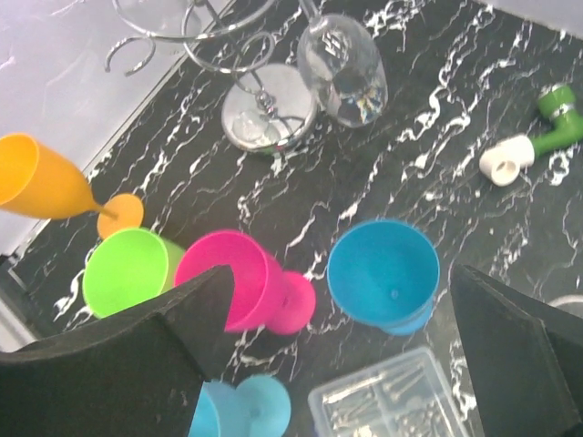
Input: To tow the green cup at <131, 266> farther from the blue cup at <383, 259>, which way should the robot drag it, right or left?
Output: left
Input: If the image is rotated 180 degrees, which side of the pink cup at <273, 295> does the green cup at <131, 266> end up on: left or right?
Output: right
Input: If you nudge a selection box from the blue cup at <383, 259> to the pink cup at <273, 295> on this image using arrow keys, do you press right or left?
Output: left
